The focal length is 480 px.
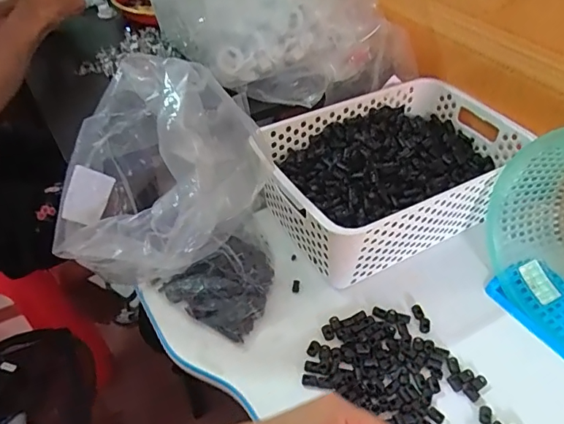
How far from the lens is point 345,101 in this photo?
25.96 inches

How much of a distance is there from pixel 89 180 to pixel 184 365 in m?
0.230

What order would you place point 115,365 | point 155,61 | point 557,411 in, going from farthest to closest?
point 115,365
point 155,61
point 557,411

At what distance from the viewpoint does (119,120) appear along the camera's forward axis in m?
0.561

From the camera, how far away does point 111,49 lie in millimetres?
768

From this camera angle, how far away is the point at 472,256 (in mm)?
601

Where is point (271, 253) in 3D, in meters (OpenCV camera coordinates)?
(-0.013, 0.051, 0.596)

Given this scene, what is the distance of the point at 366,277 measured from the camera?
56.3 centimetres

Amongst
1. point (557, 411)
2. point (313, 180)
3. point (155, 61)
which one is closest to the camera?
point (557, 411)

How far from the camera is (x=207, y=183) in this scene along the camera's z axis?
45.1cm

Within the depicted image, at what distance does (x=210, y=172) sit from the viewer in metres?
0.450

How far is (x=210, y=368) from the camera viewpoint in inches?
19.19

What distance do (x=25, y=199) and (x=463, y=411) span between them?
822 millimetres

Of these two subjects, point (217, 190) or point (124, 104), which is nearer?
point (217, 190)

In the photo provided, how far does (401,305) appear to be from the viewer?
0.538 m

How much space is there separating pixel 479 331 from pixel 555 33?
1.204 ft

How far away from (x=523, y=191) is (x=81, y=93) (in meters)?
0.657

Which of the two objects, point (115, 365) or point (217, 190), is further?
point (115, 365)

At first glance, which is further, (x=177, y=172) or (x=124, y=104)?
(x=124, y=104)

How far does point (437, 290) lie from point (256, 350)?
0.717 ft

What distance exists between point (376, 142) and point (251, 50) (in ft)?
0.717

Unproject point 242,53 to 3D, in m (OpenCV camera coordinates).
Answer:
(-0.053, -0.216, 0.655)

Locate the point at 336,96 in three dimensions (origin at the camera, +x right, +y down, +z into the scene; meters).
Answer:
(0.077, -0.164, 0.682)
